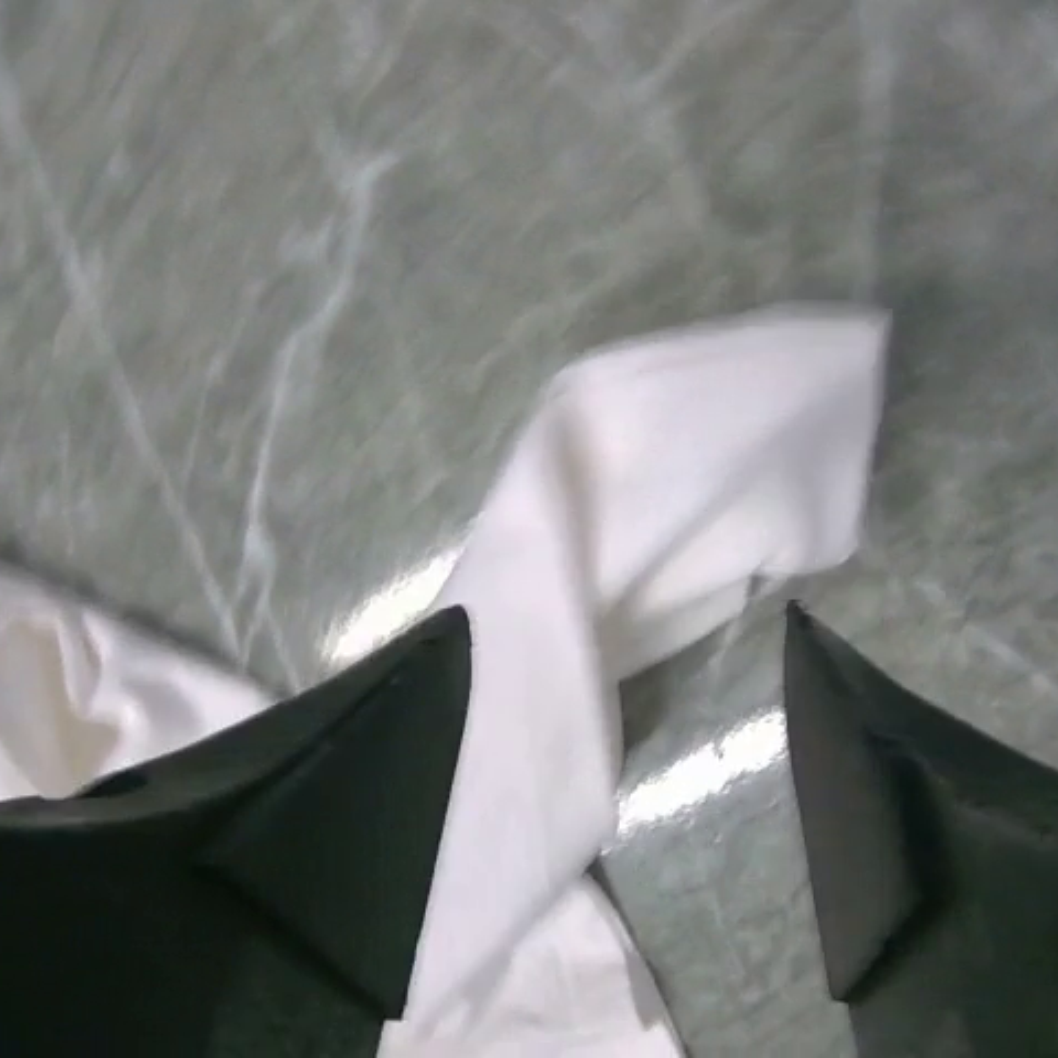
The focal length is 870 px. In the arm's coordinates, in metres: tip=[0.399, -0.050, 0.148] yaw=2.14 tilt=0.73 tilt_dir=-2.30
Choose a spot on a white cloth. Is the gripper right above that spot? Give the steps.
White cloth: at (688, 463)
Spot straight below the gripper: (717, 534)
Gap right in the image ~ -0.006 m
Gap up in the image ~ 0.020 m
Image right, in the arm's axes = (cos(yaw), sin(yaw)) = (cos(2.14), sin(2.14)) = (-0.539, 0.842)
Image up, in the arm's axes = (-sin(yaw), cos(yaw)) = (-0.842, -0.539)
Move = gap right * image right + gap up * image up = -0.006 * (-0.539, 0.842) + 0.020 * (-0.842, -0.539) = (-0.014, -0.016) m
New position = tip + move = (0.399, -0.050) + (-0.014, -0.016) = (0.385, -0.066) m
Distance to move = sqrt((-0.014)**2 + (-0.016)**2) = 0.021 m
Lined up (within 0.02 m)? 0.021 >= 0.02, so no
